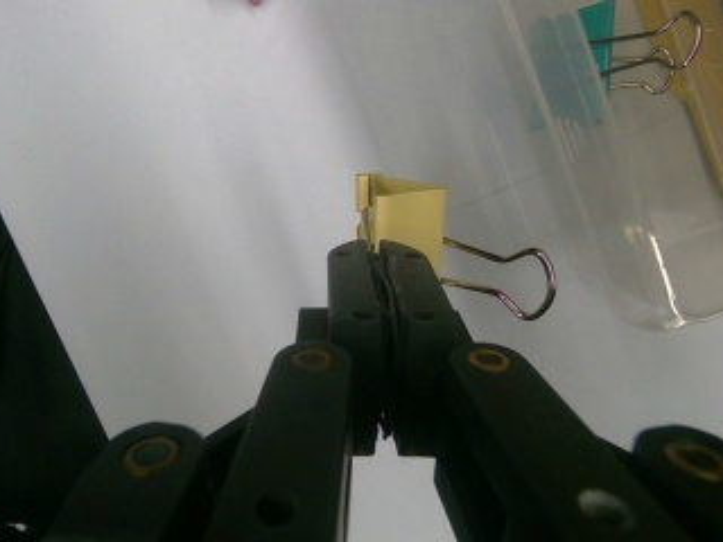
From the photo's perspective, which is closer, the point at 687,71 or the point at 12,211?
the point at 687,71

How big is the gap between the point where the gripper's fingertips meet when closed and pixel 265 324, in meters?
0.145

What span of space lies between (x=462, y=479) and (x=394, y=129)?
189mm

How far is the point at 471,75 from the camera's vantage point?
0.230 metres

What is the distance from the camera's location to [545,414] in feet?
0.206

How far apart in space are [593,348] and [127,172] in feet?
0.802

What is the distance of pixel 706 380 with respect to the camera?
9.66 inches

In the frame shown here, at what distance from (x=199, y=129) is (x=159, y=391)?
0.446 ft

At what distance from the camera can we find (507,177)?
23.5 cm

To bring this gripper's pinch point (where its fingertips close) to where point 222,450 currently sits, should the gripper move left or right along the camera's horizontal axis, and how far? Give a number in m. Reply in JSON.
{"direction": "left", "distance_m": 0.021}

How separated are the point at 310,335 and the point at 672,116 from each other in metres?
0.222

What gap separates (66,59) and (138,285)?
11.6 centimetres

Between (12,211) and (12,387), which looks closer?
(12,211)

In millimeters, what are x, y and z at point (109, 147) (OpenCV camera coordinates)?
(-125, -61, 235)

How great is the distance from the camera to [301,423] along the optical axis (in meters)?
0.061

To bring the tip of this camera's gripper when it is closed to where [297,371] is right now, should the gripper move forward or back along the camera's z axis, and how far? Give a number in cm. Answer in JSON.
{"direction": "back", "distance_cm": 4.2}

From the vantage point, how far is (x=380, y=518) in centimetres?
26.1

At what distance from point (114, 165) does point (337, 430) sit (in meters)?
0.225

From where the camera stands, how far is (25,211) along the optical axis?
23.9 cm

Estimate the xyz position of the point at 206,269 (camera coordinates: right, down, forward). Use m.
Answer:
(-0.078, -0.001, 0.243)

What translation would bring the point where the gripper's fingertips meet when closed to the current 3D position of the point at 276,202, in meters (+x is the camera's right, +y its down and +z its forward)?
(-0.044, -0.040, 0.126)

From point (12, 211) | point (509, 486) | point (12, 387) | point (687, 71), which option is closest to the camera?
point (509, 486)

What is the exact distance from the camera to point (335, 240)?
24.1 centimetres

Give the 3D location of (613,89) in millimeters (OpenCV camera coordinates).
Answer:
(114, -83, 229)

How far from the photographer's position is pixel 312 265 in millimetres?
243

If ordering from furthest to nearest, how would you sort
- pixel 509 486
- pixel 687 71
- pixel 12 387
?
1. pixel 12 387
2. pixel 687 71
3. pixel 509 486

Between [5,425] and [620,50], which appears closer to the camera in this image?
[620,50]
